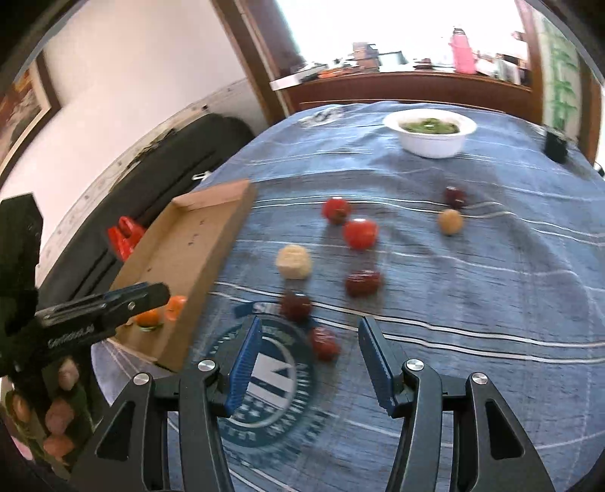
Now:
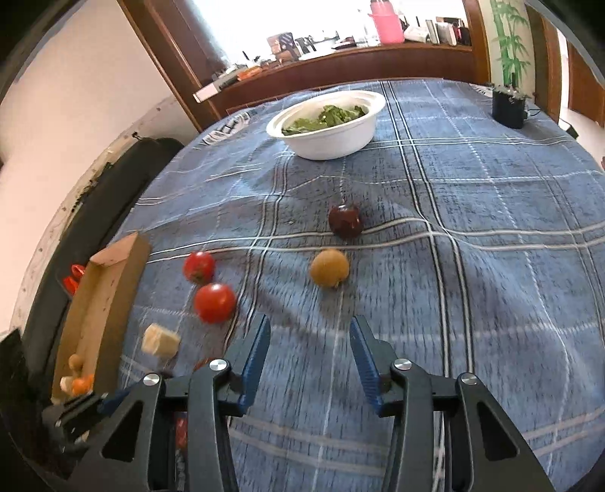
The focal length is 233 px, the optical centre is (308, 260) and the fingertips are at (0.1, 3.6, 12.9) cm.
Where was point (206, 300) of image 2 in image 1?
[353, 232]
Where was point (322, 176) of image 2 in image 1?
[433, 167]
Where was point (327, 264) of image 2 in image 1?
[451, 217]
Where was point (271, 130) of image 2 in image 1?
[390, 124]
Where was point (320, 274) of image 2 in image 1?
[445, 226]
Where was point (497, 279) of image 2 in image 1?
[547, 244]
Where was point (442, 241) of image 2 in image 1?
[516, 218]
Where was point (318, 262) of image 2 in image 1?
[446, 215]
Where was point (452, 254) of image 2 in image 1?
[523, 227]
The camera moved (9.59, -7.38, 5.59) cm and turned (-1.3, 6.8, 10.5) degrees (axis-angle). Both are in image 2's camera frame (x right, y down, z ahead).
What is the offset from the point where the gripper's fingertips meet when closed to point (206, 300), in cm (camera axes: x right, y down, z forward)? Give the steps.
Same point in image 1: (353, 232)
Lens distortion: too large to triangulate
Depth by eye ≈ 16.9 cm
Right of the camera ≈ -8.0 cm
Down from the camera ≈ 3.1 cm
From the fingertips = (right, down, depth) - fingertips = (-8.0, 3.1, 16.9) - (0.1, 3.6, 12.9) = (-8.1, -0.5, 4.0) cm
Between the fingers? no
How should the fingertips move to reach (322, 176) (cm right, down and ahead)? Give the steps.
Same point in image 1: (433, 167)
Lens distortion: too large to triangulate
Depth by eye ≈ 23.2 cm
Right of the camera ≈ 1.5 cm
Down from the camera ≈ -8.7 cm
From the fingertips = (right, down, depth) - fingertips = (1.5, -8.7, 23.2) - (0.1, 3.6, 12.9) = (1.4, -12.3, 10.3) cm
Between the fingers? no
